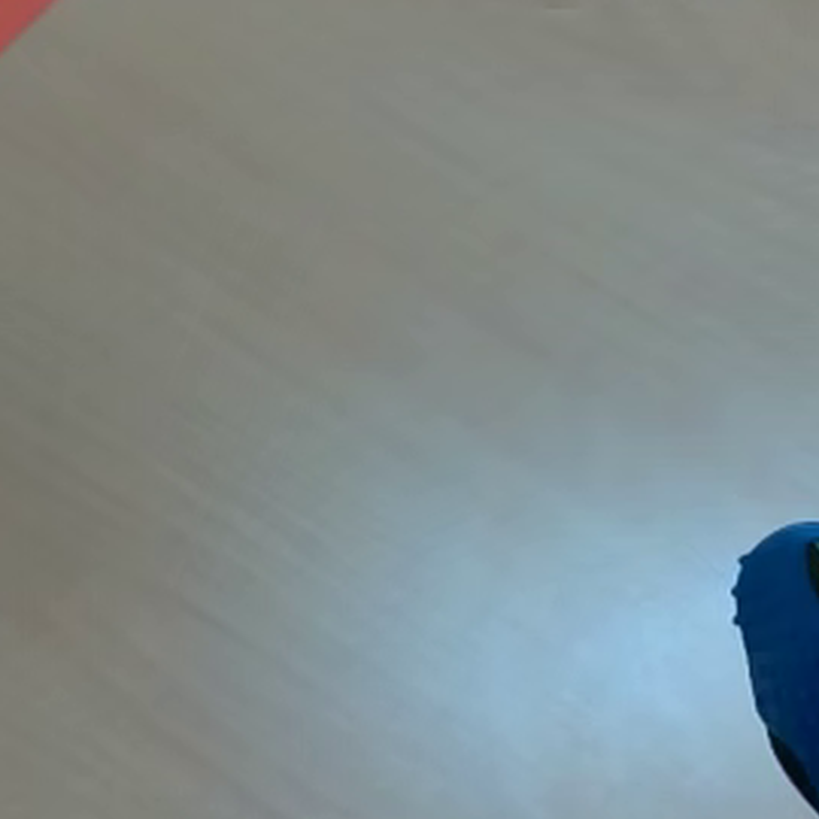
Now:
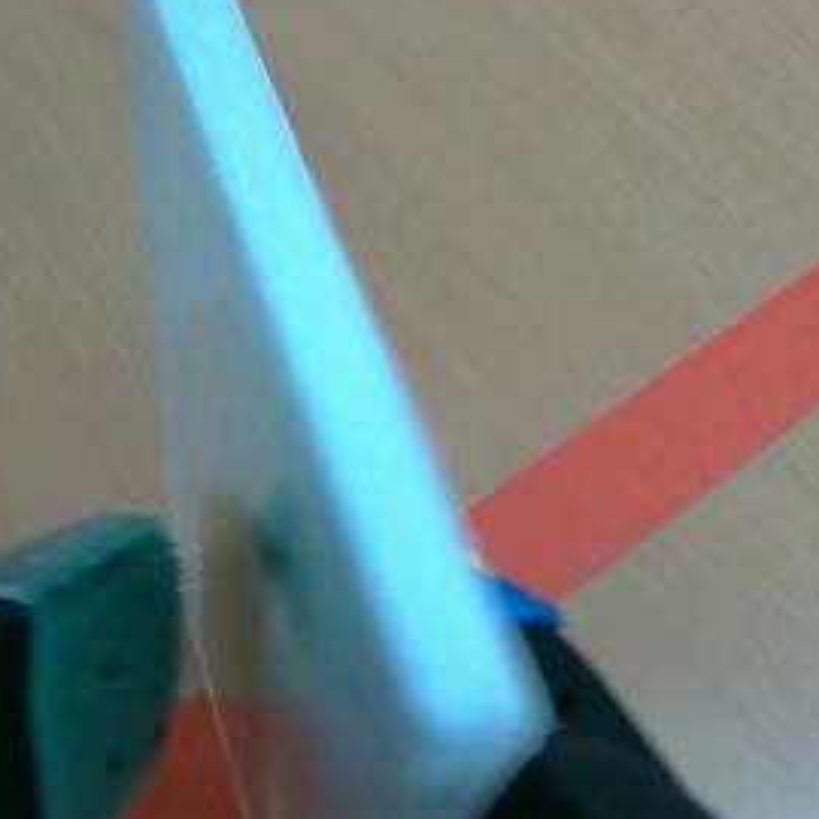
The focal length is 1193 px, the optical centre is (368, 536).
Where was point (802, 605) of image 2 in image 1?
[66, 97]
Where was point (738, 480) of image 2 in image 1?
[21, 43]
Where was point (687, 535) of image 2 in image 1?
out of view
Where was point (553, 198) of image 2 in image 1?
out of view
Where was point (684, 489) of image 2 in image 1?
out of view
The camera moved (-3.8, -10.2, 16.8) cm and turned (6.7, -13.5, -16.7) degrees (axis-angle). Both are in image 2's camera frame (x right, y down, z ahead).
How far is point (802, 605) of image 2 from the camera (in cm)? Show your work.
In image 1: (66, 97)
Lens distortion: small
Corrected for the turn = (66, 97) rotated by (-6.7, 13.5, 16.7) degrees = (466, 231)
Shift in y = 231 - 605 = -374 px
Pixels from centre = 231 - 536 = -305 px
Depth = (focal length * move down - pixels from centre * move ahead) / shift = (1193 * (-10.2) - (-305) * 16.8) / (-374) = (-12168.6 - (-5124)) / (-374) = -7044.6 / (-374) = 18.8 cm
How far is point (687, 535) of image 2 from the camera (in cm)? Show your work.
In image 1: out of view, so can't triangulate
Estimated depth ≈ 18.6 cm
